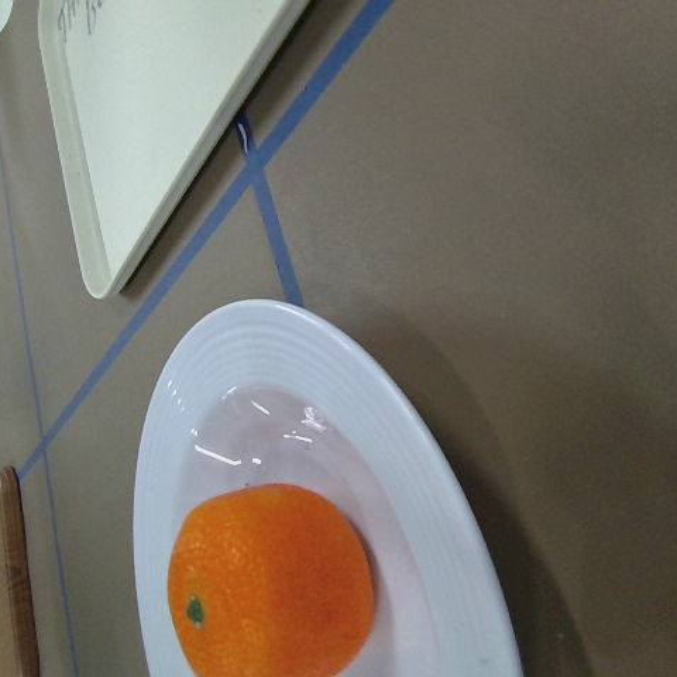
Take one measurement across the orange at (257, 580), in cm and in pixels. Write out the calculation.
Actual size ~ 6.7 cm
Edge pixels: (168, 580), (371, 580)
Size in pixels = 371 - 168 = 203 px
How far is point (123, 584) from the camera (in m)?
0.429
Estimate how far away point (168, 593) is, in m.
0.221
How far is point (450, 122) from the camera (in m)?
0.196
